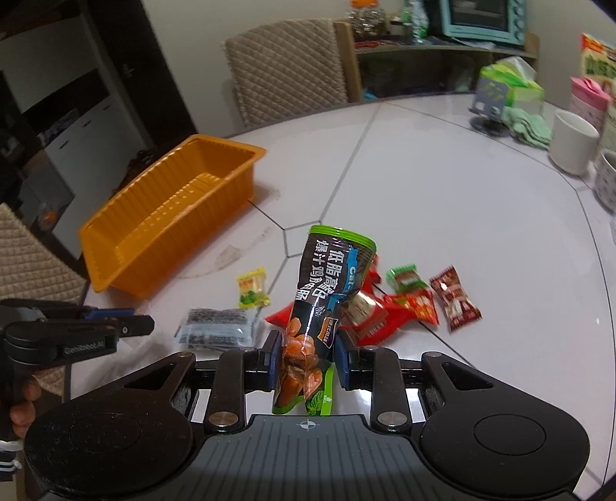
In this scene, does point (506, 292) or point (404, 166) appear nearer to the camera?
point (506, 292)

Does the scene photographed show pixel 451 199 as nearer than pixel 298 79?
Yes

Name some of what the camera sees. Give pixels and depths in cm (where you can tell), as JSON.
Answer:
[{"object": "pink container", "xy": [585, 100]}, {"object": "tall black-and-green snack pouch", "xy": [327, 285], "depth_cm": 13.8}, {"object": "tissue box", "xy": [513, 85], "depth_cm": 37.5}, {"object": "quilted chair", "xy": [285, 69], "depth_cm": 93.1}]

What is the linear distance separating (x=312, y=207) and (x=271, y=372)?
29.0 cm

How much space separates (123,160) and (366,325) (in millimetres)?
2999

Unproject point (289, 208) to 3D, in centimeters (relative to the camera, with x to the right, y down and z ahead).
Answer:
(-2.3, -7.5, 36.9)

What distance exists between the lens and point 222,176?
17.44 inches

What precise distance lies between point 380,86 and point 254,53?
618 mm

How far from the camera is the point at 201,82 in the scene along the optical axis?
1.107 meters

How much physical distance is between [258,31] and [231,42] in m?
0.109

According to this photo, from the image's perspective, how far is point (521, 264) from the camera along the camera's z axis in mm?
242

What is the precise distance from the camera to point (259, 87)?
3.184ft

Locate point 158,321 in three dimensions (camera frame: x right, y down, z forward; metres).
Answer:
(-0.175, 0.065, 0.301)

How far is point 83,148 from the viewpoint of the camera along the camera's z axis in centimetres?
171.8

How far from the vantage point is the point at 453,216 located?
30.3cm

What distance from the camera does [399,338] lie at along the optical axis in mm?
233

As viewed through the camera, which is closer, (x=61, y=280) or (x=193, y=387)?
(x=193, y=387)

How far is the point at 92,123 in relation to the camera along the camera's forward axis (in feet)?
5.892
